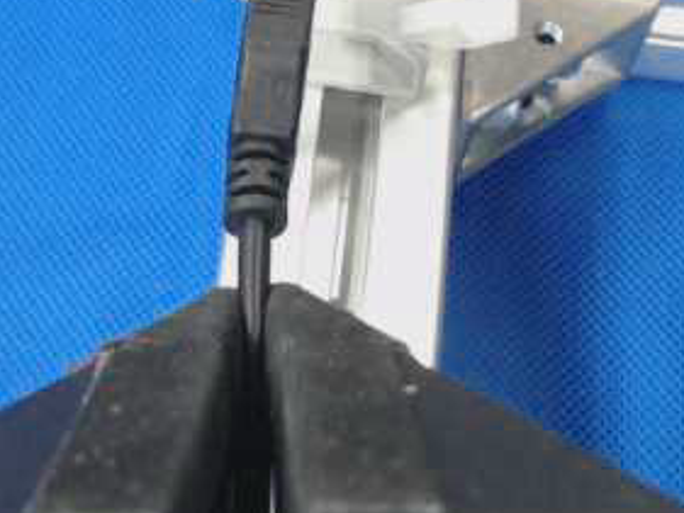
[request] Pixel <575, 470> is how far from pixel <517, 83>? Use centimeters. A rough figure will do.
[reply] 12 centimeters
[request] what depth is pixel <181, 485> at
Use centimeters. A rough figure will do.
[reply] 11 centimeters
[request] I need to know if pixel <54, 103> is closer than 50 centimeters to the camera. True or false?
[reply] true
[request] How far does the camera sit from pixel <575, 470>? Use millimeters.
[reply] 104 millimeters
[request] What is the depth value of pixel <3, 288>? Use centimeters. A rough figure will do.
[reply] 23 centimeters
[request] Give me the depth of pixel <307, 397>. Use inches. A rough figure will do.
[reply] 5 inches
